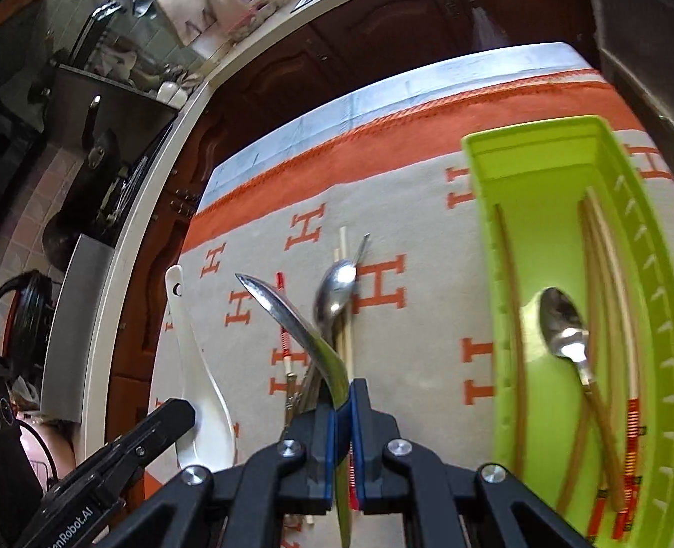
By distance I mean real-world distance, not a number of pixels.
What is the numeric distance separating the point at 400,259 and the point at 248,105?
0.845 meters

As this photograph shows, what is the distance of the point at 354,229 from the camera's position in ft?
0.919

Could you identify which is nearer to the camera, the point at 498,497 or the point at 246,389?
the point at 498,497

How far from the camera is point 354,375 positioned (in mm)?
222

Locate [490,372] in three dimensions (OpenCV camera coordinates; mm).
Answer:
(97, 60, 168)

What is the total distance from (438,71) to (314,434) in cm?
41.7

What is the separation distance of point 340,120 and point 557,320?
1.167 feet

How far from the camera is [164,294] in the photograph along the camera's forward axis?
56.5 cm

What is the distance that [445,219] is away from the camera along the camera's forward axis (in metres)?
0.231

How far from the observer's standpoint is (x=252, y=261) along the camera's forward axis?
353mm

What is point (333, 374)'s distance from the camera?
0.100 metres

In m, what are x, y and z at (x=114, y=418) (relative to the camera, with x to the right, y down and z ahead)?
(-0.402, 0.244, 0.395)

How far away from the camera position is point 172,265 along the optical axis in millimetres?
592

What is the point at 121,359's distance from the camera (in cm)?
44.4

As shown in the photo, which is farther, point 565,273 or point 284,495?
point 565,273

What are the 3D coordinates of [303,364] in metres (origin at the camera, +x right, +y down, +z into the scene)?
(-0.029, 0.077, 0.253)

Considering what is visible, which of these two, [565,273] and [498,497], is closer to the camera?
[498,497]

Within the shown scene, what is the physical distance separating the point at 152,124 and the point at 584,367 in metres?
1.102

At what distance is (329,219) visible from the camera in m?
0.305

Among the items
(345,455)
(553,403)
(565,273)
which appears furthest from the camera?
(565,273)

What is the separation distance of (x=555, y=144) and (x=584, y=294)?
0.113 m

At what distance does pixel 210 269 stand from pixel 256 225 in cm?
9.7

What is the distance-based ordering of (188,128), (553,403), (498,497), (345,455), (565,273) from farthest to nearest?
(188,128), (565,273), (553,403), (345,455), (498,497)
